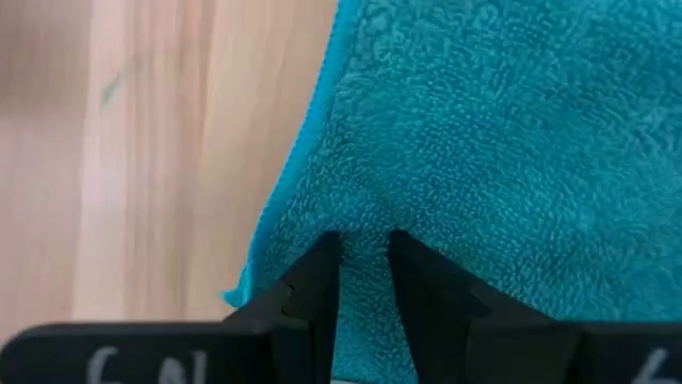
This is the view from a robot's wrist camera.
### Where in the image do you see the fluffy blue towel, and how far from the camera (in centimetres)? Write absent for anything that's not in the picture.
<513, 160>, 8.9 cm

